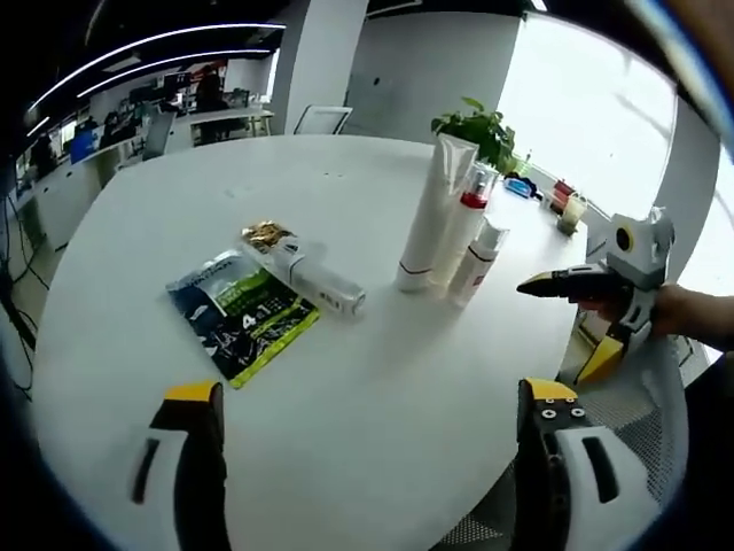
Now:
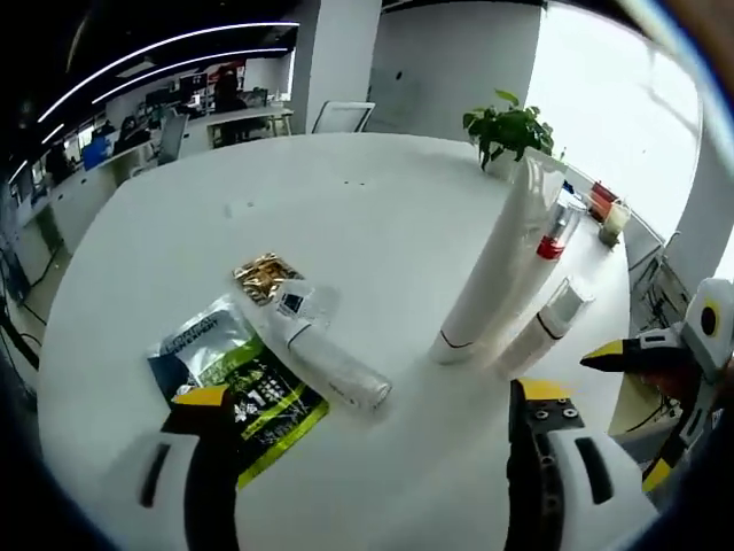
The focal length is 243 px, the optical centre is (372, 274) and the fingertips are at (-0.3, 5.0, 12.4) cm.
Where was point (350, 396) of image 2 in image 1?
[336, 299]
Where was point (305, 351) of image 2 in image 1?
[303, 272]
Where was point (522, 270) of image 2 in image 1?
[450, 211]
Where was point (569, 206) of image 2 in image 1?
[486, 172]
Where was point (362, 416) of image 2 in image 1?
[345, 318]
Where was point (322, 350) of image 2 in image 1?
[315, 271]
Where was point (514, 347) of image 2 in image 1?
[456, 276]
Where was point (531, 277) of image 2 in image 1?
[460, 221]
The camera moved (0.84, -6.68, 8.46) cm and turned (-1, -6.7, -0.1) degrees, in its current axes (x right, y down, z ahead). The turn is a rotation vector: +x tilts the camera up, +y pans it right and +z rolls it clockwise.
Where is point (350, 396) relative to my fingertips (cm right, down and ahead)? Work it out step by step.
Match in image 1: (336, 299)
Lens distortion: too large to triangulate
Depth ≈ 15.8 cm
Right of the camera ≈ -1.6 cm
Down from the camera ≈ 8.7 cm
From the fingertips = (right, down, depth) − fingertips = (-1.6, 8.7, 15.8) − (-0.3, 5.0, 12.4) = (-1.3, 3.7, 3.4) cm
Between the fingers? no
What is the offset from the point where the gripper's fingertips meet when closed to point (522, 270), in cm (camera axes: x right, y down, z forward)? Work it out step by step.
Match in image 1: (450, 211)
Lens distortion: too large to triangulate
Depth ≈ 14.0 cm
Right of the camera ≈ 10.1 cm
Down from the camera ≈ -0.3 cm
From the fingertips = (right, down, depth) − fingertips = (10.1, -0.3, 14.0) − (-0.3, 5.0, 12.4) = (10.4, -5.3, 1.6) cm
Between the fingers? no
